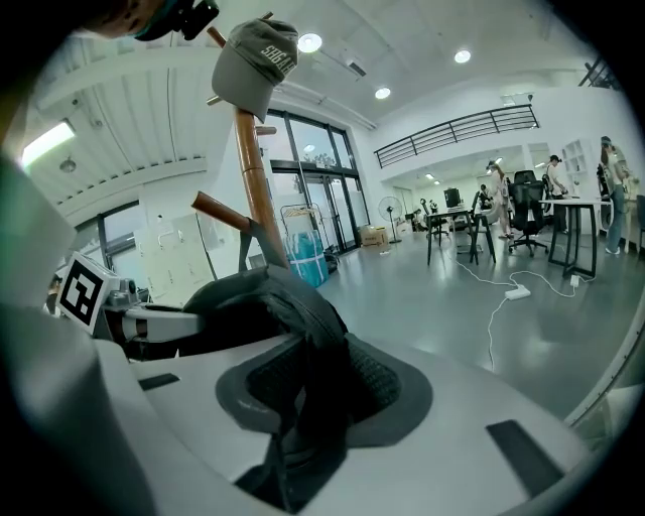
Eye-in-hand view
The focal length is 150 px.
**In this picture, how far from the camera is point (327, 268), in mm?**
2687 mm.

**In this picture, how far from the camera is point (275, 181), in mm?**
3042 mm.

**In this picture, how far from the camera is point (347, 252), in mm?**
4511 mm.

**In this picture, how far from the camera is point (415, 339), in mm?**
924 mm.

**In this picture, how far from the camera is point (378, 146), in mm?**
4932 mm.

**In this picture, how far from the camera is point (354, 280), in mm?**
2339 mm.

